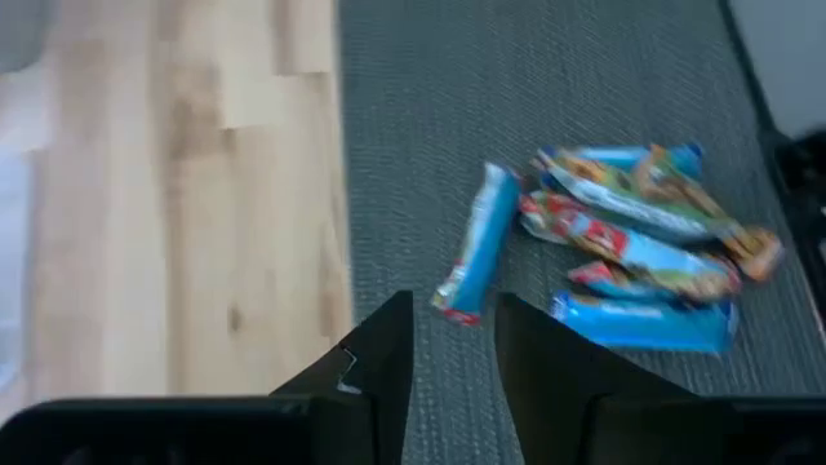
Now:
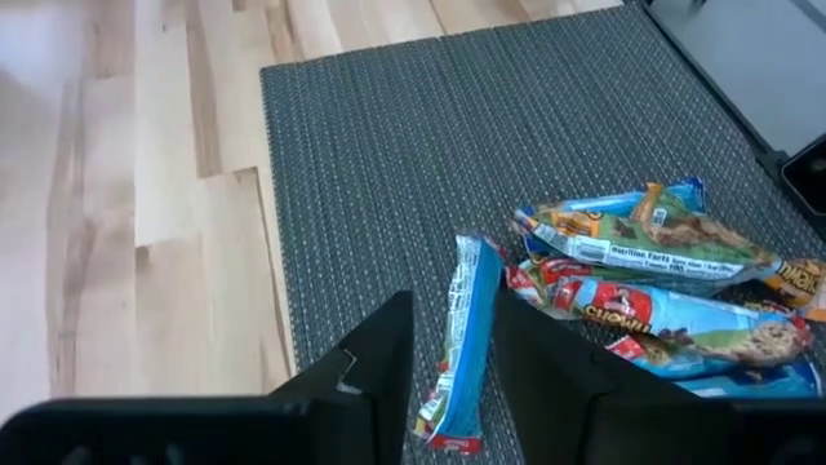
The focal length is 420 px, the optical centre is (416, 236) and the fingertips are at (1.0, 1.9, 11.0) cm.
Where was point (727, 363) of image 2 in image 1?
[670, 294]
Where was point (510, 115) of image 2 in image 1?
[551, 57]
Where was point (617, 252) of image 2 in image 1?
[611, 198]
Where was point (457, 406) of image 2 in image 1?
[468, 290]
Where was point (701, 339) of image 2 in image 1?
[656, 273]
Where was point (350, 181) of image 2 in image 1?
[402, 99]
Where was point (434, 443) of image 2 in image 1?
[445, 313]
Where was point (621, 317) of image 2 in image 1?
[601, 247]
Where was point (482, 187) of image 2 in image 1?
[513, 122]
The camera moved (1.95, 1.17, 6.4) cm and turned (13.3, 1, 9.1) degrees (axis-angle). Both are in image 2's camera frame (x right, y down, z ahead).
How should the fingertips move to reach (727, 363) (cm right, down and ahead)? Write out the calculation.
In image 1: (670, 294)
Lens distortion: small
Without the rotation = (670, 294) rotated by (-13.3, -1, -9.1) degrees = (686, 354)
Shift in x = 686 − 727 = -41 px
Pixels from centre = 686 − 416 = 270 px
Depth = (focal length × move right − pixels from centre × move ahead) / shift = (420 × 1.95 − 270 × 6.4) / (-41) = (819 − 1728) / (-41) = -909 / (-41) = 22.2 cm
Right of the camera ≈ 16.7 cm
Down from the camera ≈ 6.8 cm
From the fingertips = (right, down, depth) − fingertips = (16.7, 6.8, 22.2) − (1.0, 1.9, 11.0) = (15.7, 4.9, 11.2) cm
If I closed now, would that point be between the fingertips? no
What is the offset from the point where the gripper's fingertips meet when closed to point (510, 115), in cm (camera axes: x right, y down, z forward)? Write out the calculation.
In image 1: (551, 57)
Lens distortion: small
Without the rotation = (551, 57) rotated by (-13.3, -1, -9.1) degrees = (513, 147)
Shift in y = 147 − 115 = 32 px
Pixels from centre = 147 − 236 = -89 px
Depth = (focal length × move down − pixels from centre × move ahead) / shift = (420 × 1.17 − (-89) × 6.4) / 32 = (491.4 − (-569.6)) / 32 = 1061 / 32 = 33.2 cm
Right of the camera = (x − centre x) × depth / focal length = (510 − 416) × 33.2 / 420 = 7.4 cm
Down from the camera = (y − centre y) × depth / focal length = (115 − 236) × 33.2 / 420 = -9.6 cm
From the fingertips = (right, down, depth) − fingertips = (7.4, -9.6, 33.2) − (1.0, 1.9, 11.0) = (6.4, -11.5, 22.2) cm
If I closed now, would that point be between the fingertips? no
